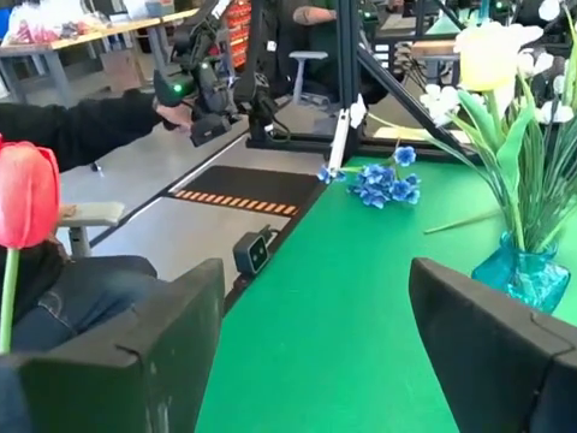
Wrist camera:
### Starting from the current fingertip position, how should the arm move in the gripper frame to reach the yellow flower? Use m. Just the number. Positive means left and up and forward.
[-0.128, 0.073, 0.182]

